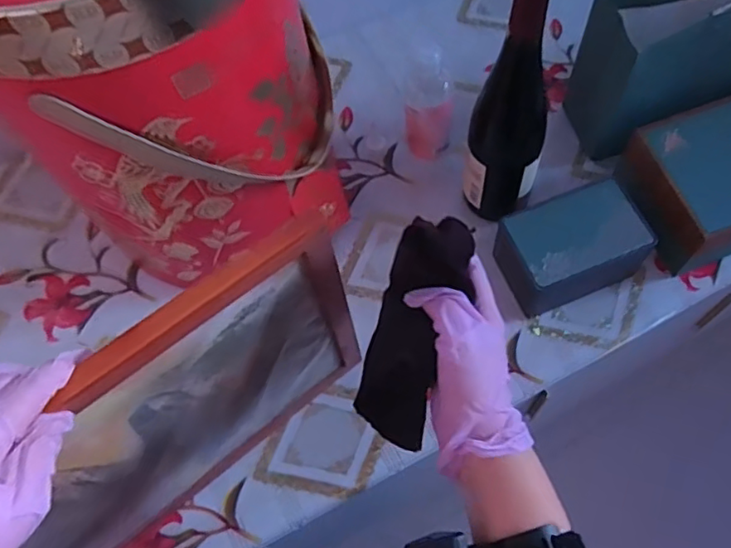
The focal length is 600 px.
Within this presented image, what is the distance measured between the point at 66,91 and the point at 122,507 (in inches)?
12.35

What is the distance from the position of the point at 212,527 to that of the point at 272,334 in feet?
0.841

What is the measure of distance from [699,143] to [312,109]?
415 millimetres

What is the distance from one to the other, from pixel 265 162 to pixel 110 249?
282 mm

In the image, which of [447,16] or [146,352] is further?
[447,16]

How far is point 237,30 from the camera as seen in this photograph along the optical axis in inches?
17.74

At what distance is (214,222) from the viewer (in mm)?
581

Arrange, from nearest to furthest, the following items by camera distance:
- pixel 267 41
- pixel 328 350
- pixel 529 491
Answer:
pixel 529 491, pixel 267 41, pixel 328 350

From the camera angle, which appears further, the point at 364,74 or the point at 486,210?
the point at 364,74

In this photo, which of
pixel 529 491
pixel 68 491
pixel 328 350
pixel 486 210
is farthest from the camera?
pixel 486 210

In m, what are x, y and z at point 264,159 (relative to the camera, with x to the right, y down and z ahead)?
(-0.085, -0.099, 0.552)

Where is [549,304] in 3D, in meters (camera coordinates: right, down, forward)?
(0.209, 0.035, 0.650)

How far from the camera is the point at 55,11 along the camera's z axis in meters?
0.374

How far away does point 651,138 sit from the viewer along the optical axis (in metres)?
0.640

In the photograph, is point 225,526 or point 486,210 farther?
point 486,210

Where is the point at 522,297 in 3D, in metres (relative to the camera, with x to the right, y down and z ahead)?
(0.176, 0.026, 0.645)

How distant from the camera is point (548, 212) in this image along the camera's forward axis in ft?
2.038

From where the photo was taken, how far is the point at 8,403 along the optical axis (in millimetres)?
308

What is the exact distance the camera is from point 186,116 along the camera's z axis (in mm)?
468

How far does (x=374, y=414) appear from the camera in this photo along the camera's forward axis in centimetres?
40.9

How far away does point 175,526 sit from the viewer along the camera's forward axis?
59.0cm

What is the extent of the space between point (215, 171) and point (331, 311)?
15.2cm

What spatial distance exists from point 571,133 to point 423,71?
21.3cm
